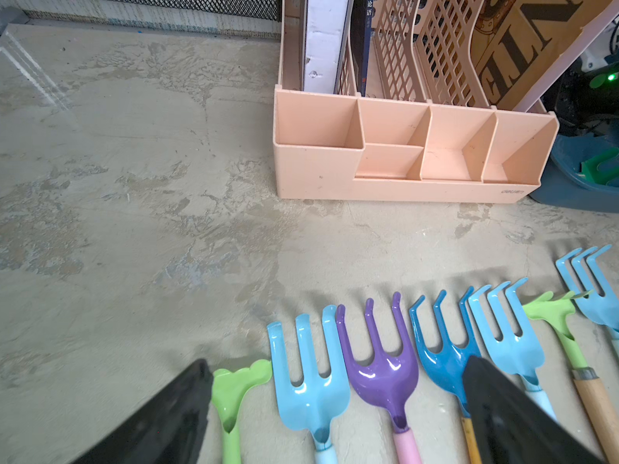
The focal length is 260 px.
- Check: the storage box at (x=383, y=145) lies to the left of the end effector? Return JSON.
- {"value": false}
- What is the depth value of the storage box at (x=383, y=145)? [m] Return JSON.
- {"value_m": 0.278}
